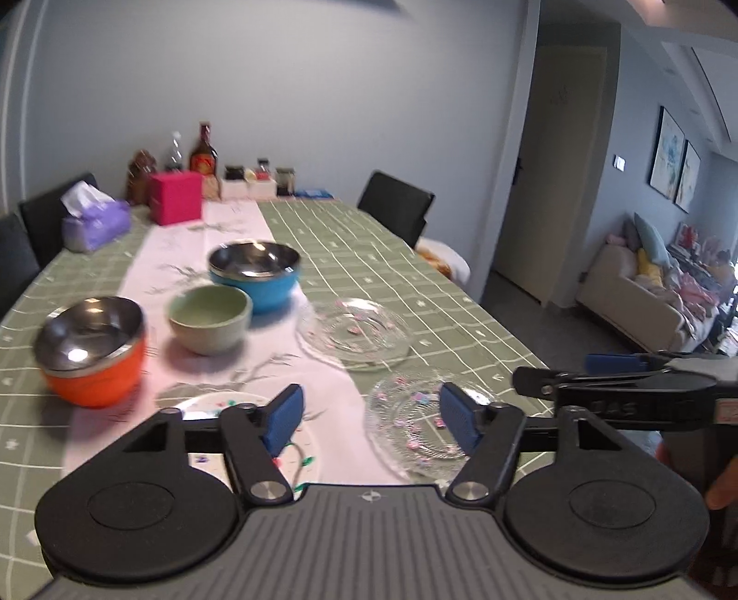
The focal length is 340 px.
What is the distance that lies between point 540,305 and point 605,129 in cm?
152.5

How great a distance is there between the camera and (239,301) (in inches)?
15.50

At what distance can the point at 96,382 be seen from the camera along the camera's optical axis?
0.712 feet

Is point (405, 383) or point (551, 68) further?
point (551, 68)

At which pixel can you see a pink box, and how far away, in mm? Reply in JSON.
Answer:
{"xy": [175, 196], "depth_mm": 726}

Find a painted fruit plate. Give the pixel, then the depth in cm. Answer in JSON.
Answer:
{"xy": [307, 445], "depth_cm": 27.7}

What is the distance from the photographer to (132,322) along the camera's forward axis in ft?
0.95

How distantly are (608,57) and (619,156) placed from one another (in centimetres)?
79.9

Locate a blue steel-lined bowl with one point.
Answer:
(254,273)

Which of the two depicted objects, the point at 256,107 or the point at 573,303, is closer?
the point at 256,107

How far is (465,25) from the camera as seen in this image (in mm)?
1095

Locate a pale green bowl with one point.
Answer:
(210, 319)

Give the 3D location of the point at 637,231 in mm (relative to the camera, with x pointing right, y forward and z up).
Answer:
(2322, 2279, 664)

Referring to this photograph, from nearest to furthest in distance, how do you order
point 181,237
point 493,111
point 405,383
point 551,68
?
point 405,383 → point 181,237 → point 493,111 → point 551,68

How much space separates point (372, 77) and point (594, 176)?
6.165 feet

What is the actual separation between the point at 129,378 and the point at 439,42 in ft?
5.09

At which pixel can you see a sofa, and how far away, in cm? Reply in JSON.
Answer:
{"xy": [646, 286], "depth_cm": 205.6}

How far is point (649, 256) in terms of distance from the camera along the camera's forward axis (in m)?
2.19

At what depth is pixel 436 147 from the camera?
1368 mm

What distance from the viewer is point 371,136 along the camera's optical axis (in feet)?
4.07

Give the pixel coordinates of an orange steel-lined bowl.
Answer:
(90, 356)

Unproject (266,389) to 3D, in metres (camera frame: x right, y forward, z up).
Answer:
(-0.105, 0.333, -0.083)

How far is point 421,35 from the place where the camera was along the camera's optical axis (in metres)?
1.07
